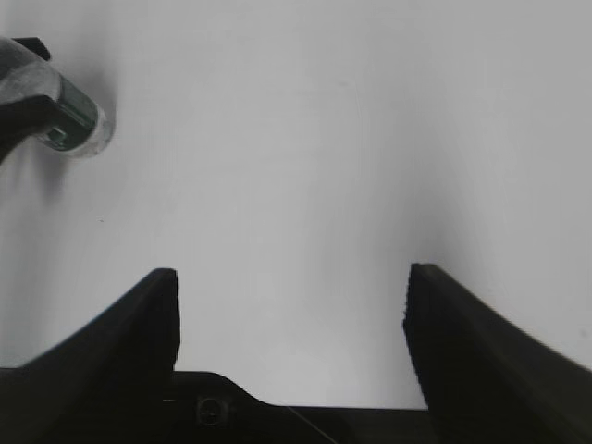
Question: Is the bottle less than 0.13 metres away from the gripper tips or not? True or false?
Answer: False

